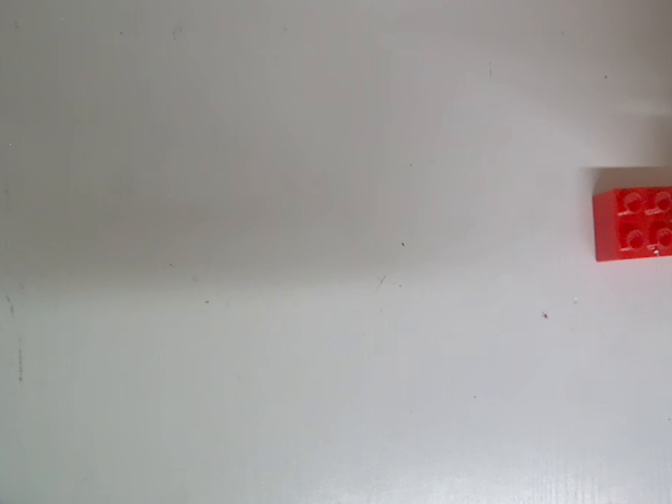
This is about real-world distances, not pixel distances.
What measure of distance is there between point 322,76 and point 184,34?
0.181 feet

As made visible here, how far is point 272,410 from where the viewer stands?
217 mm

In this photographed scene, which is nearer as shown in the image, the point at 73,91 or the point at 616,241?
the point at 616,241

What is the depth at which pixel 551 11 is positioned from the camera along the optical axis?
0.754ft

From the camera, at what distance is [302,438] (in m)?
0.216

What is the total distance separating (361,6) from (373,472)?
0.196 m

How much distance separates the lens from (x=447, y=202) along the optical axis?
223 millimetres

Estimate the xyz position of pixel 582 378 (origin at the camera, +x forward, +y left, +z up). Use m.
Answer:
(0.217, -0.122, -0.059)

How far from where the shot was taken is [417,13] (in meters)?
0.230

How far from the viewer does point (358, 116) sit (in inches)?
8.91

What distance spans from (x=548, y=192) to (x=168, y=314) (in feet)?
0.580

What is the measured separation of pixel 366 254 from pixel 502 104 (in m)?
0.094

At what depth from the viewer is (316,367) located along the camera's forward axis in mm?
219

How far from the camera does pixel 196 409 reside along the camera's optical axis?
21.8 cm

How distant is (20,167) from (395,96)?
0.485ft

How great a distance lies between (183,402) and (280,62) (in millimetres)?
140

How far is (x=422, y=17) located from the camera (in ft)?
0.753

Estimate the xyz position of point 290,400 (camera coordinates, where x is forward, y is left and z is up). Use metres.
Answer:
(0.218, 0.018, -0.061)

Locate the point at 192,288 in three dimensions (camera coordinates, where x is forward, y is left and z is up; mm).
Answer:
(221, 56, -15)

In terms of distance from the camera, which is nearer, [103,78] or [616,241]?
[616,241]
